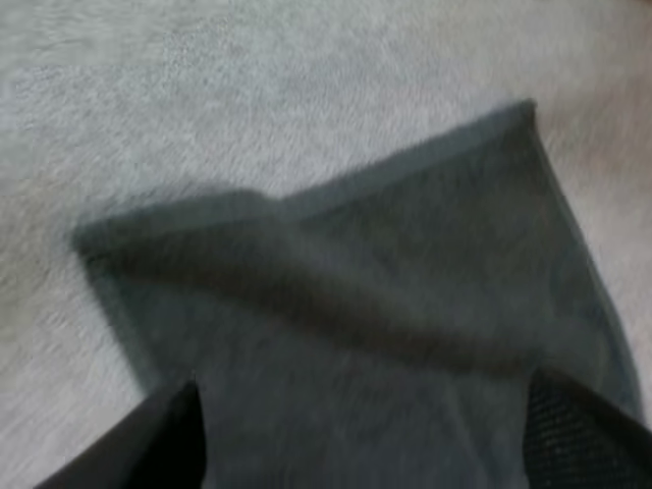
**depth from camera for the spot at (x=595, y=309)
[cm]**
The spot at (x=595, y=309) sits about 39.5 centimetres away.

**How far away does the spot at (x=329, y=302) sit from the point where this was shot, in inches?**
11.8 inches.

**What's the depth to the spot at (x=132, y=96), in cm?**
It's about 25.7 centimetres away.

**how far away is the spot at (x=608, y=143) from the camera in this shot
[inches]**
Roughly 16.4 inches from the viewpoint.

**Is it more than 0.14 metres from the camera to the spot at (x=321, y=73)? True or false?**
True

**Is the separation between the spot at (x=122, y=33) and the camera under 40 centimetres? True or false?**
True

